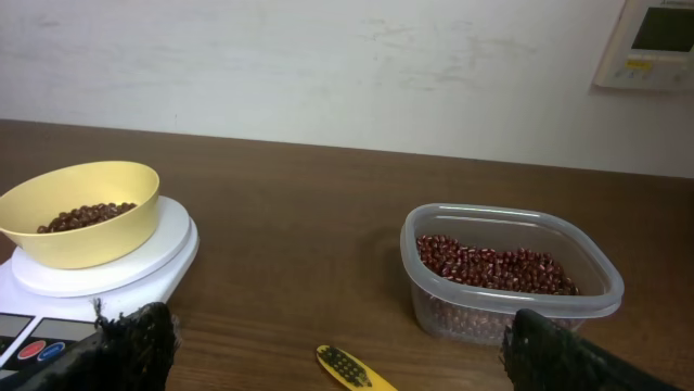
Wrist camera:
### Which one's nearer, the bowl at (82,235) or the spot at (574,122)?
the bowl at (82,235)

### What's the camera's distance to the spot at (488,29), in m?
0.518 m

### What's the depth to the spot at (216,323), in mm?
296 mm

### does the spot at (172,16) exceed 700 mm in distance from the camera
nope

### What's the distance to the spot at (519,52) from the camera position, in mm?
530 mm

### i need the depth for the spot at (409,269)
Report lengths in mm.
266 mm

